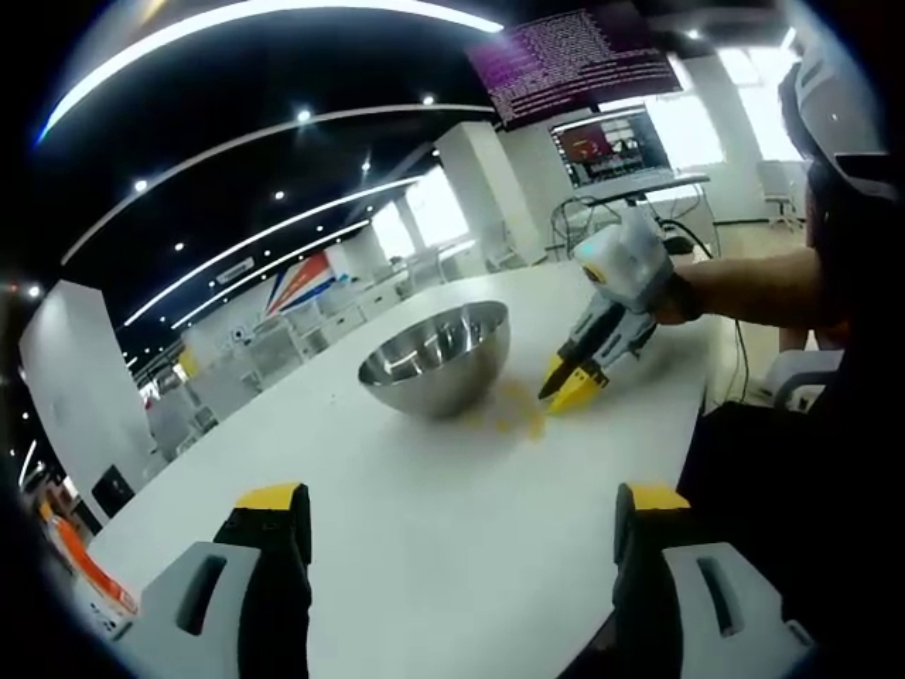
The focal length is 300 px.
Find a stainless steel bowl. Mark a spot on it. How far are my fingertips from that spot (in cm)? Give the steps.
Where the fingertips would meet: pixel (457, 461), depth: about 12.4 cm
Stainless steel bowl: pixel (450, 381), depth: about 27.4 cm
Ahead = object depth - fingertip depth = 27.4 - 12.4 = 15.0 cm
Right of the fingertips: about -0.9 cm
Down from the fingertips: about -1.8 cm
Total distance = sqrt(ahead^2 + right^2 + down^2) = sqrt(15.0^2 + (-0.9)^2 + (-1.8)^2) = 15.1 cm
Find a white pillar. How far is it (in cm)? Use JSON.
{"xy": [482, 177], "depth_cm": 361.5}
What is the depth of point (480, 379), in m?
0.296
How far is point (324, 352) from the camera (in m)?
1.081
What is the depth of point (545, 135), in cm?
336.6
